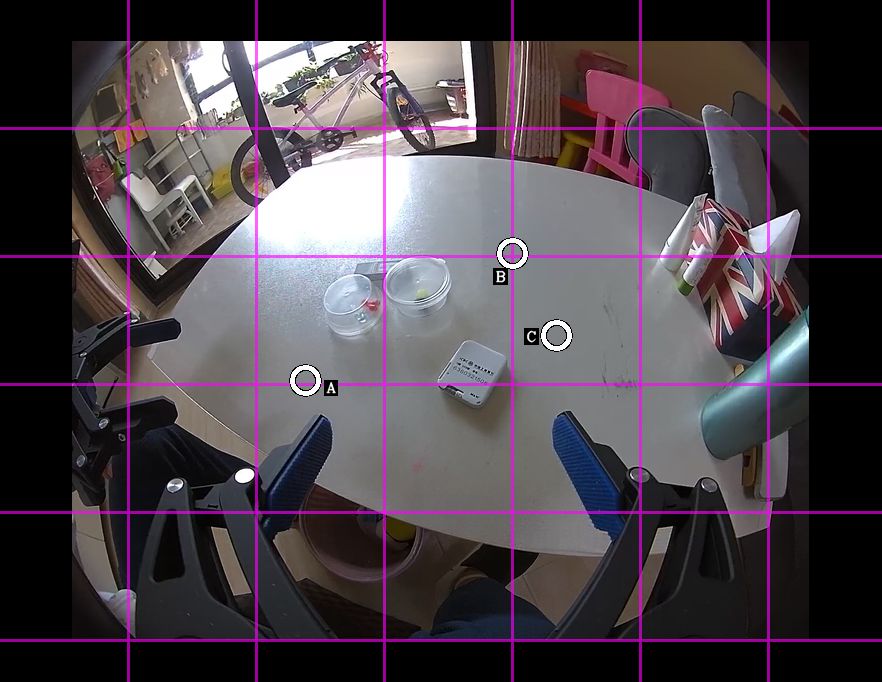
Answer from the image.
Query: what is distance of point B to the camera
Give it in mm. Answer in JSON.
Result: {"estimate_mm": 286}
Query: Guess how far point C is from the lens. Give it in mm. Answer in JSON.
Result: {"estimate_mm": 228}
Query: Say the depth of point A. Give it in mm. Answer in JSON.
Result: {"estimate_mm": 229}
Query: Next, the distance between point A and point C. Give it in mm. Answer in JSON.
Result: {"estimate_mm": 222}
